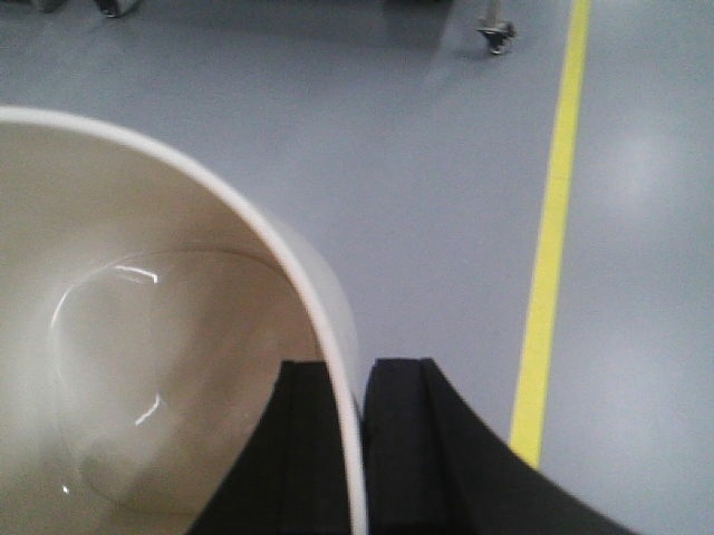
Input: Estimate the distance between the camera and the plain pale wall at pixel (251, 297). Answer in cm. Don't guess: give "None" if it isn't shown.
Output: None
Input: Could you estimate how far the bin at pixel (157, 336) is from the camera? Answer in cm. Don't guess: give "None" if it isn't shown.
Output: 19.3
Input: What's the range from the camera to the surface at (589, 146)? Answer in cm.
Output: 152.1
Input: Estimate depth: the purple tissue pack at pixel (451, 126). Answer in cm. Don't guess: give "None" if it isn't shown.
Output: None
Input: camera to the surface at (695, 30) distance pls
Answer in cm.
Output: 180.4
